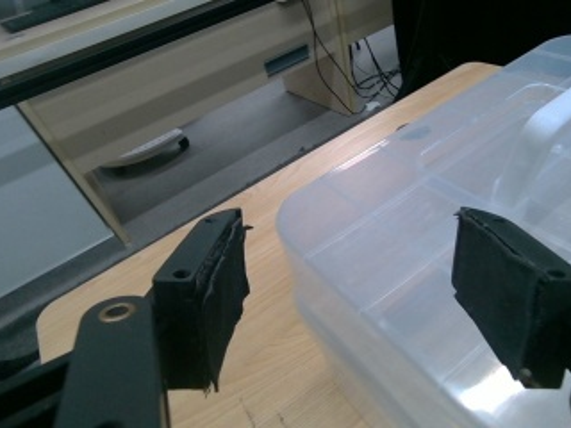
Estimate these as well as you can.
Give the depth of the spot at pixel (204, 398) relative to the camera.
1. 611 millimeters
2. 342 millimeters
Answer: 2. 342 millimeters
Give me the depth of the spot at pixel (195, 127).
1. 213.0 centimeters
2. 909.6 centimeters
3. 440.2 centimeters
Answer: 1. 213.0 centimeters
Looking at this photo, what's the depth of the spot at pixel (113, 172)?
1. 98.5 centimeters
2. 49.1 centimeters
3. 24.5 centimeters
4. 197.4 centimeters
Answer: 4. 197.4 centimeters
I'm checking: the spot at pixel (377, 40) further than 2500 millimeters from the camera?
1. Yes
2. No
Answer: 2. No
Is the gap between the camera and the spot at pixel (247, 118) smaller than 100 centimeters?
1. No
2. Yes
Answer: 1. No
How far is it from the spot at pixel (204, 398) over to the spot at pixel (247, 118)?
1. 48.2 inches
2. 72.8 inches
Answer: 2. 72.8 inches
